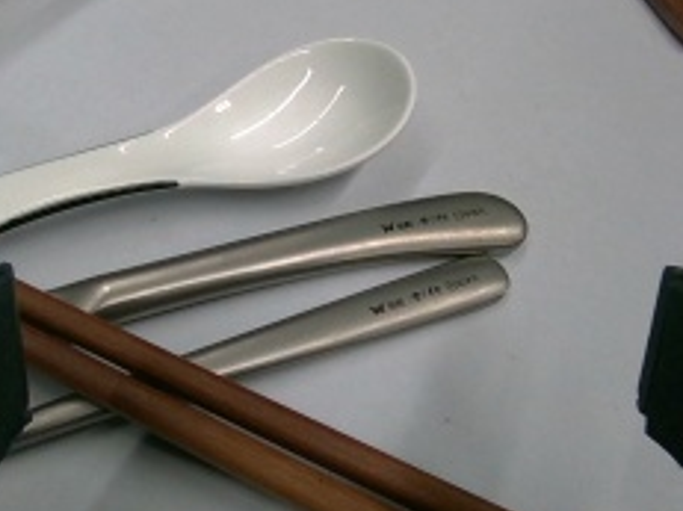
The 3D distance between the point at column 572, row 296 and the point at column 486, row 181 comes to 3.9 cm.
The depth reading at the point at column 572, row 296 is 16.3 cm.
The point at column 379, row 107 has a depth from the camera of 16.5 cm.
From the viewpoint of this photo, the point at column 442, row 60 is 21.1 cm away.
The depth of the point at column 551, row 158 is 19.2 cm.
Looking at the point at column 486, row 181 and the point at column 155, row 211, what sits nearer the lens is the point at column 155, row 211.
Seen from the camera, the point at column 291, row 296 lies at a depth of 14.6 cm.
